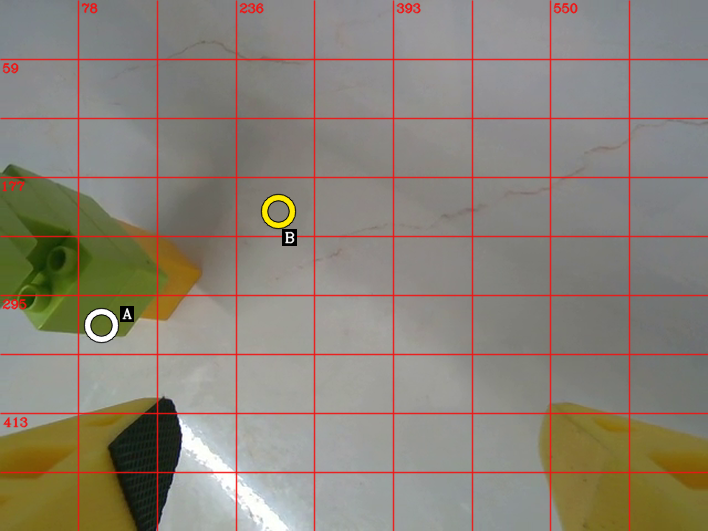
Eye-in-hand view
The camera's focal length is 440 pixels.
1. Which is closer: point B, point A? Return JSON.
{"value": "point A"}
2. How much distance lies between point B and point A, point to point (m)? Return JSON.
{"value_m": 0.092}
